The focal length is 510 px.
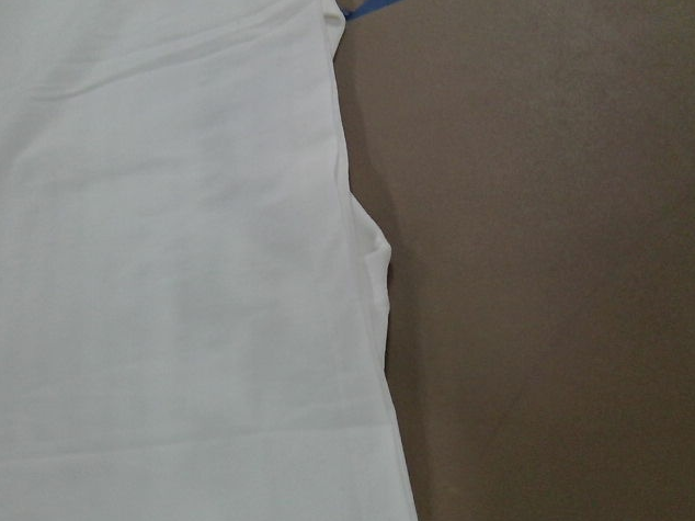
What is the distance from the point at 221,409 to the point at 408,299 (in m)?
0.10

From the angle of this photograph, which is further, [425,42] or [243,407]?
[425,42]

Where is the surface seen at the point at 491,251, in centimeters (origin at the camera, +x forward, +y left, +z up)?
(22.4, -6.4, 0.4)

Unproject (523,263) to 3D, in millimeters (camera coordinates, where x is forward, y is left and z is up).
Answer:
(218, -76, -1)

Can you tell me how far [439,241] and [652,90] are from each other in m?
0.11

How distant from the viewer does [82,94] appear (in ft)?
1.12

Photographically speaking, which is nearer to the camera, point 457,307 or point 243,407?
point 457,307

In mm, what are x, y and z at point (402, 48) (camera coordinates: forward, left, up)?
(270, -29, 113)

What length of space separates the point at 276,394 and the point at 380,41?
193 millimetres

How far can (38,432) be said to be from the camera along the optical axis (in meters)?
0.28

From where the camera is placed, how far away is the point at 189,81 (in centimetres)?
31.3

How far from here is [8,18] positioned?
401 millimetres

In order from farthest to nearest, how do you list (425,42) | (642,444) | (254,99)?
(254,99), (425,42), (642,444)

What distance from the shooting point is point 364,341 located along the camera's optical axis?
23.1 centimetres

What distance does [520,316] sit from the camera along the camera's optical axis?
0.21m

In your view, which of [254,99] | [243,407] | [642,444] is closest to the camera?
[642,444]

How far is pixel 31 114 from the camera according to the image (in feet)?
1.16

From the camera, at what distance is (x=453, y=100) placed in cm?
25.1

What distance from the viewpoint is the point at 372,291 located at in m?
0.24

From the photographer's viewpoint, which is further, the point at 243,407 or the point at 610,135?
the point at 243,407

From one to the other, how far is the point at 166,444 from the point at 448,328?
0.493ft

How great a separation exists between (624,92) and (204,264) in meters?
0.22

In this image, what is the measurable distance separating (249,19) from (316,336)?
203mm
